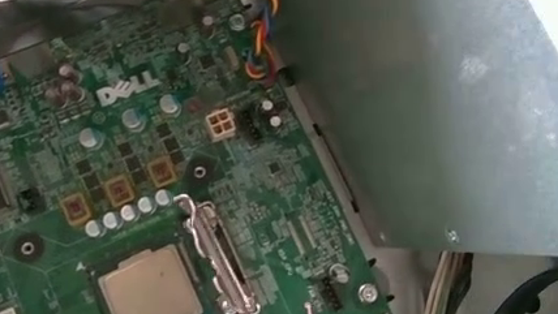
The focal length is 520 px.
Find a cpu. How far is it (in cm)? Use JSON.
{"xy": [149, 297], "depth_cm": 20.1}
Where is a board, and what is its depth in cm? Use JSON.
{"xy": [35, 138], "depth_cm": 21.5}
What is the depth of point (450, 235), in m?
0.160
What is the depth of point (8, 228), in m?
0.207
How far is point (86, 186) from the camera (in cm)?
21.3
